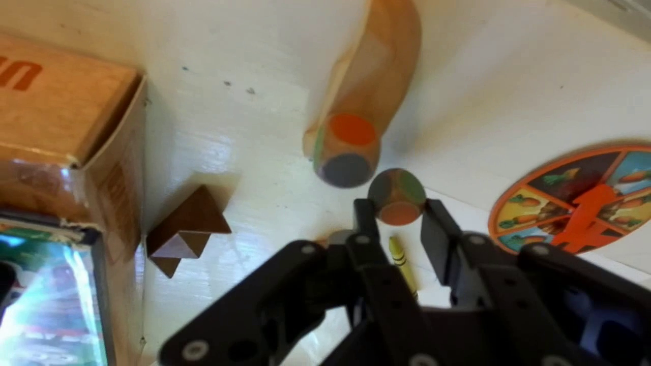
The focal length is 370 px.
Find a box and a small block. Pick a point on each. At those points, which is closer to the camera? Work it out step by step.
Box: at (61, 97), depth ≈ 11.5 cm
Small block: at (396, 189), depth ≈ 15.5 cm
Comparison: 11.5 < 15.5
Closer: box
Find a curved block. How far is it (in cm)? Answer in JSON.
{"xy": [394, 61], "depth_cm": 11.4}
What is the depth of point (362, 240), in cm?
12.6
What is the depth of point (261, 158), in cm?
17.5
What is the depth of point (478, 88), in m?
0.148
